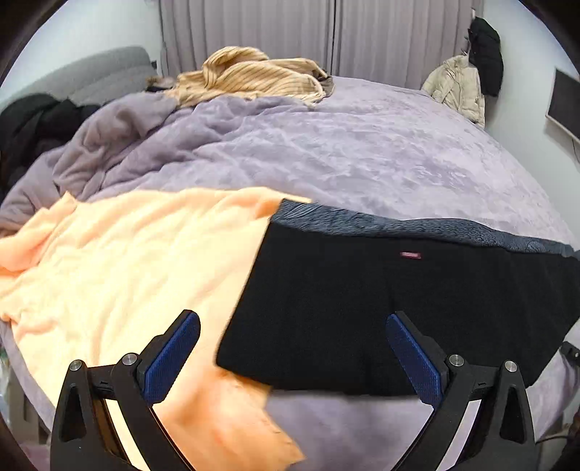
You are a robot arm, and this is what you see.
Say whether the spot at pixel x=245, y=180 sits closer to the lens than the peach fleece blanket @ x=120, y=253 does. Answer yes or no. No.
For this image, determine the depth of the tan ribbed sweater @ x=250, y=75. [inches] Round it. 23 inches.
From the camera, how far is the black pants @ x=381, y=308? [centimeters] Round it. 17 centimeters.
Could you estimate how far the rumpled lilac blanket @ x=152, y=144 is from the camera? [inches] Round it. 13 inches.
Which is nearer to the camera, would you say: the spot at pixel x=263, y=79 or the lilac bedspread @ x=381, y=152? The lilac bedspread @ x=381, y=152.
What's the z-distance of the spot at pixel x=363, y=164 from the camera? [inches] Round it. 13 inches.
